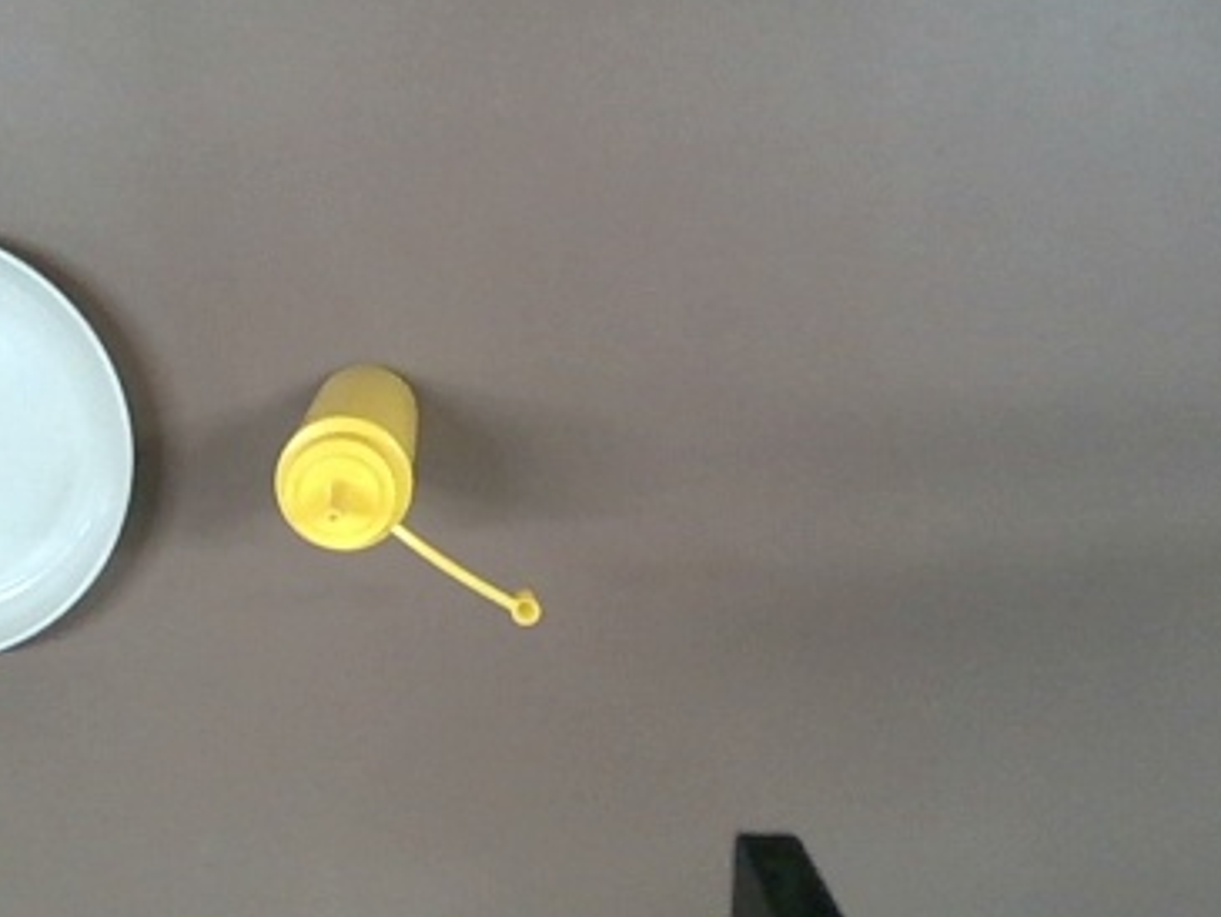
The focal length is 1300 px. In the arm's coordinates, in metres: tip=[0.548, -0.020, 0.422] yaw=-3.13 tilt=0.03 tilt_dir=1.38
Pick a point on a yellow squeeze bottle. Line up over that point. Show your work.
Yellow squeeze bottle: at (349, 453)
Where the gripper would land: (422, 385)
Gap right in the image ≈ -0.022 m
Gap up in the image ≈ -0.002 m
Image right, in the arm's axes = (cos(yaw), sin(yaw)) = (cos(-3.13), sin(-3.13)) = (-1.000, -0.012)
Image up, in the arm's axes = (-sin(yaw), cos(yaw)) = (0.012, -1.000)
Move = gap right * image right + gap up * image up = -0.022 * (-1.000, -0.012) + (-0.002) * (0.012, -1.000) = (0.022, 0.002) m
Target = tip + move = (0.548, -0.020) + (0.022, 0.002) = (0.570, -0.018) m
Distance to move = sqrt(0.022^2 + 0.002^2) = 0.022 m
Lined up before moving (within 0.02 m)? 0.022 >= 0.02, so no
